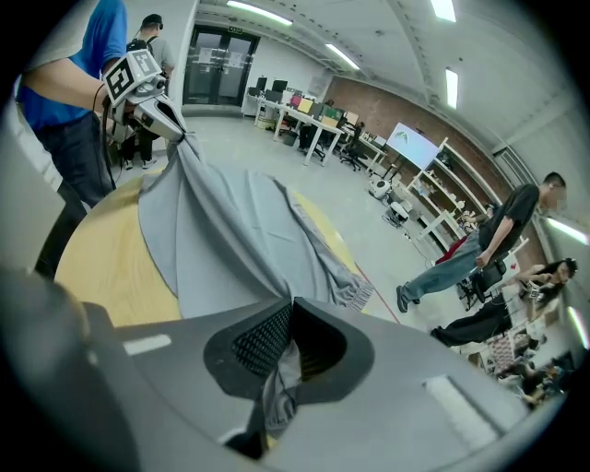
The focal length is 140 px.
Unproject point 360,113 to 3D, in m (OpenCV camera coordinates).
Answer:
(2.249, -3.947, 3.641)

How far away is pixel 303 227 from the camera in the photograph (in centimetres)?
27.9

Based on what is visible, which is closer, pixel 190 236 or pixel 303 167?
pixel 190 236

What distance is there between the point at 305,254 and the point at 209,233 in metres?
0.159

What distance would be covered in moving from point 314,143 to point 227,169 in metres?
2.236

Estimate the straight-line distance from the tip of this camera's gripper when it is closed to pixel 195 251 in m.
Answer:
0.154

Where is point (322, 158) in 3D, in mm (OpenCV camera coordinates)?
(652, -1695, 3020)

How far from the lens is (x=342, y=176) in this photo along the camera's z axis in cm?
273.8

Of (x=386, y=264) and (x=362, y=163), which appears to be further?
(x=362, y=163)

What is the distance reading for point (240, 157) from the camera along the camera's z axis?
1931 mm

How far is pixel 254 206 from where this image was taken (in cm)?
27.9

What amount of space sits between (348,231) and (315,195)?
2.147ft

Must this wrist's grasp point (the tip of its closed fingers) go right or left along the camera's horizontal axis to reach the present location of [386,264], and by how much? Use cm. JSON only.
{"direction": "right", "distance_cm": 111.0}

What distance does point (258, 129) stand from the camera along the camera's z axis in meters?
3.202

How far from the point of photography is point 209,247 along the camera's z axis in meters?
0.185

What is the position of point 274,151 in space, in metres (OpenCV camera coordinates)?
(-0.377, -1.500, 2.437)

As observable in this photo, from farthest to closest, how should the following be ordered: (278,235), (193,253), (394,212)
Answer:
(394,212) → (278,235) → (193,253)

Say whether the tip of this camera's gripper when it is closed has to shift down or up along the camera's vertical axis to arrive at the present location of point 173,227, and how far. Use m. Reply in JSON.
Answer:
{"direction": "up", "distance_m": 0.059}

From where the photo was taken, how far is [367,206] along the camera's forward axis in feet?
7.368

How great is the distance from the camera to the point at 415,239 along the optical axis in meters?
2.216

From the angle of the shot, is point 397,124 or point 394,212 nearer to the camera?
point 394,212

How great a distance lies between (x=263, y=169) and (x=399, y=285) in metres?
2.304

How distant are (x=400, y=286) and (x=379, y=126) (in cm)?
466.4

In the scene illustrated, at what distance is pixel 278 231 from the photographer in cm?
25.8

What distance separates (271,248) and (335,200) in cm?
189.7

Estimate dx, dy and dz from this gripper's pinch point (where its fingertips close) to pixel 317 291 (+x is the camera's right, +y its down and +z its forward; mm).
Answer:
(42, 39, 94)

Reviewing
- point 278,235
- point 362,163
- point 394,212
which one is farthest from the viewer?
point 362,163
